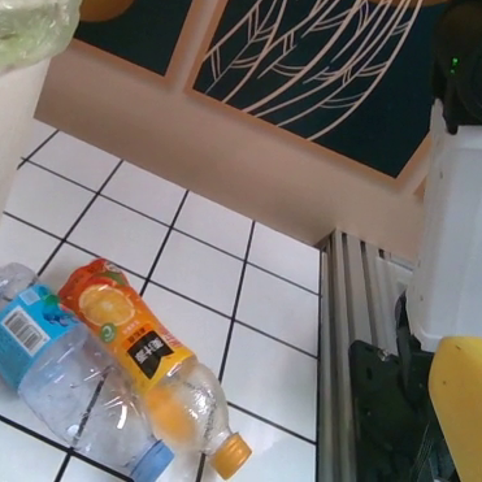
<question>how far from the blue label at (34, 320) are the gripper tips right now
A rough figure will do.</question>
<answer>Roughly 32 centimetres.</answer>
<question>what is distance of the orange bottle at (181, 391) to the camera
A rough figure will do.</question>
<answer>The orange bottle at (181, 391) sits about 40 centimetres away.</answer>
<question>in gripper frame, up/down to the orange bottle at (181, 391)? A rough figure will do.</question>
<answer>That's 26 centimetres down, gripper frame.</answer>
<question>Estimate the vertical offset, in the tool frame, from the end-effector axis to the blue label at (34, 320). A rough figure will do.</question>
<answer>The TCP, moving up or down in the gripper's frame to center on the blue label at (34, 320), needs to go 20 centimetres down.</answer>
